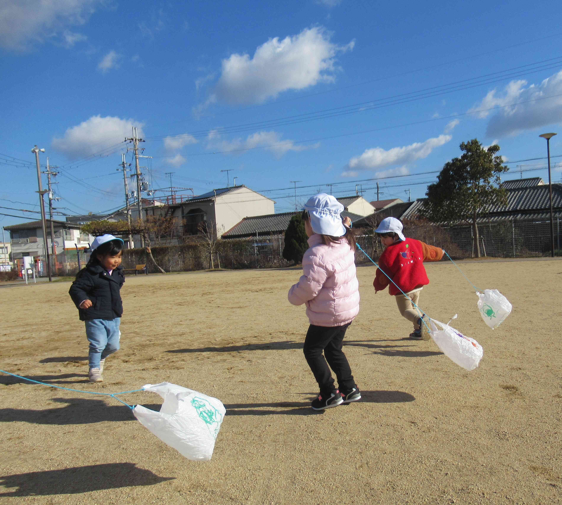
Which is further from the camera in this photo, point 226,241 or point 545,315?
point 226,241

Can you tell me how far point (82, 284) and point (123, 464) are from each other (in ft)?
6.93

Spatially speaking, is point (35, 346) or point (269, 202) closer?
point (35, 346)

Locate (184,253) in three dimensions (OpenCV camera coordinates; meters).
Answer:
(-6.97, 0.10, 31.50)

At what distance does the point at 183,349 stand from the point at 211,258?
24.8 metres

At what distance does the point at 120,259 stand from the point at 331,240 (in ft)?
7.92

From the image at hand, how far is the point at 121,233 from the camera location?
98.5 feet

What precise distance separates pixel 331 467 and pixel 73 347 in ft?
15.5

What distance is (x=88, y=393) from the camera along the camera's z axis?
3.97 metres

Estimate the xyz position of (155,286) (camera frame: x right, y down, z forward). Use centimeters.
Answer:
(-480, 131, 1680)

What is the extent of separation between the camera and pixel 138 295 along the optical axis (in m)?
13.3

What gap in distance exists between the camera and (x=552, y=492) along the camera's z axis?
6.80ft

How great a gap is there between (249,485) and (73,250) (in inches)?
1982

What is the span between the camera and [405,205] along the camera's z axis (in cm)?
3888

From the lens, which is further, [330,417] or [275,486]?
[330,417]

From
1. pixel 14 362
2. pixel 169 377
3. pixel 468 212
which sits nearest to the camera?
pixel 169 377

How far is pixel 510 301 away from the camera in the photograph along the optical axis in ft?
25.3

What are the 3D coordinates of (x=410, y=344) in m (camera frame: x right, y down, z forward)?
(1.50, 1.06, 5.08)

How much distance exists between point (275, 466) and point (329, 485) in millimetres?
363

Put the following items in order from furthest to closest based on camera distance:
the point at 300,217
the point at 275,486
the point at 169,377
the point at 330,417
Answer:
the point at 300,217, the point at 169,377, the point at 330,417, the point at 275,486

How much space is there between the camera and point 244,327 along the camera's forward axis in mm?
6738

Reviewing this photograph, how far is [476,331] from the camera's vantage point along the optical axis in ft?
18.1

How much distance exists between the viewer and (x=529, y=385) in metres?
3.48
